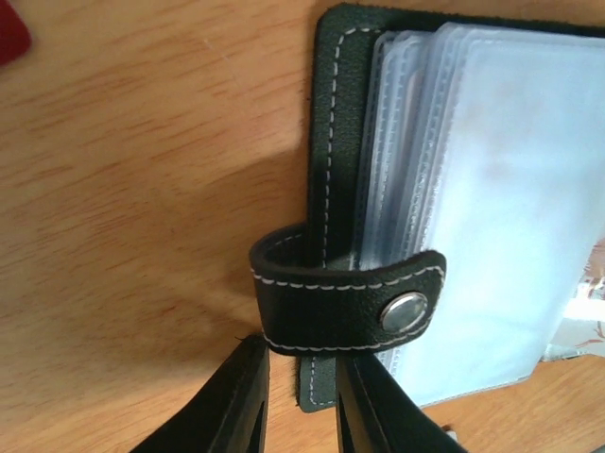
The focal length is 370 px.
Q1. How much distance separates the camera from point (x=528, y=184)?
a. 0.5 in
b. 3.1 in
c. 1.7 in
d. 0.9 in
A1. b

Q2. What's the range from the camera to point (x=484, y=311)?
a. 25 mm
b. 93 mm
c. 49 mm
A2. b

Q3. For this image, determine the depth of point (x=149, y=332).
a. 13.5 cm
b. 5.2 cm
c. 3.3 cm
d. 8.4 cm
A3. d

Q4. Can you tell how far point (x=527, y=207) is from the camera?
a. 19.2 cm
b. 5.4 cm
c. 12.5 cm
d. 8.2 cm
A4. d

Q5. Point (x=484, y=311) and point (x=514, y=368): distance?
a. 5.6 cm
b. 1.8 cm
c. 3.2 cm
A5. c

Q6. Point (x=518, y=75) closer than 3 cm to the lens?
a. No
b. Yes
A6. a

